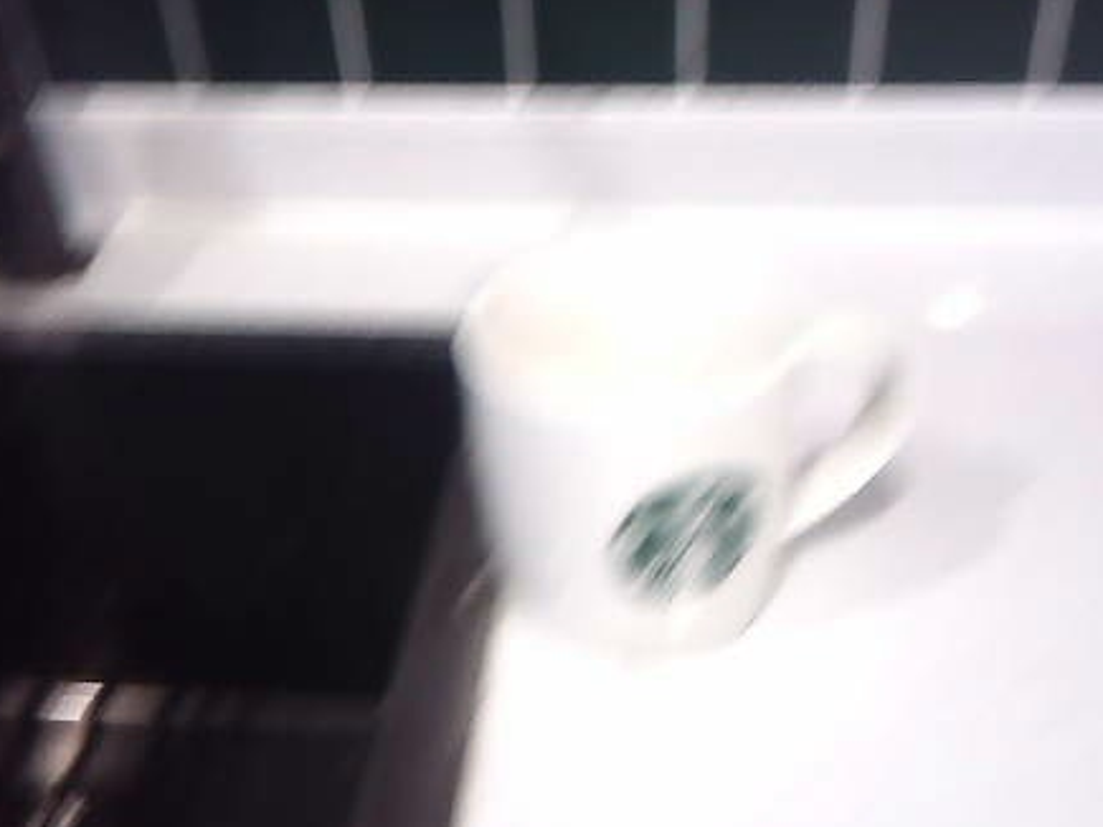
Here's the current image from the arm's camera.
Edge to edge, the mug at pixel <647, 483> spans twelve centimetres.
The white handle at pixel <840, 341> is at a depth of thirty-one centimetres.
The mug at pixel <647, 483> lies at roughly twenty-seven centimetres from the camera.
